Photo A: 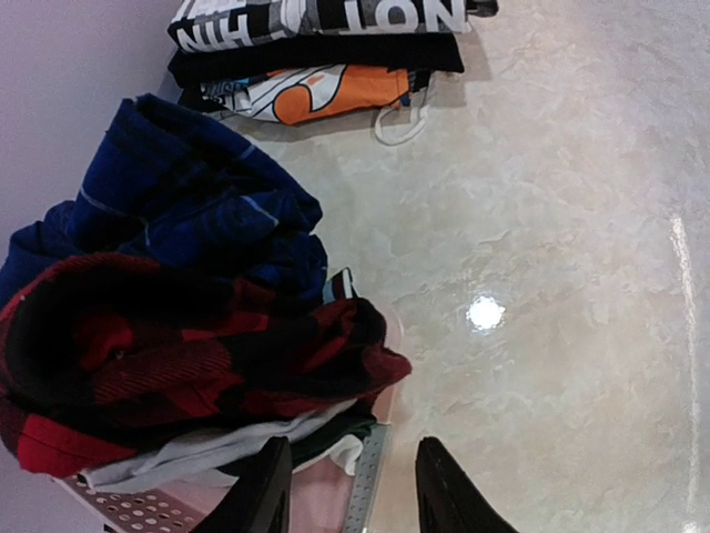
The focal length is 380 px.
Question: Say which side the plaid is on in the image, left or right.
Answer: Left

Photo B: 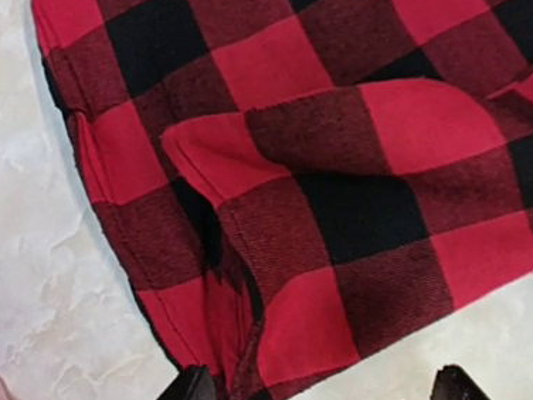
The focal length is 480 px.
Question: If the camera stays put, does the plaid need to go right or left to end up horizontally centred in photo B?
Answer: Left

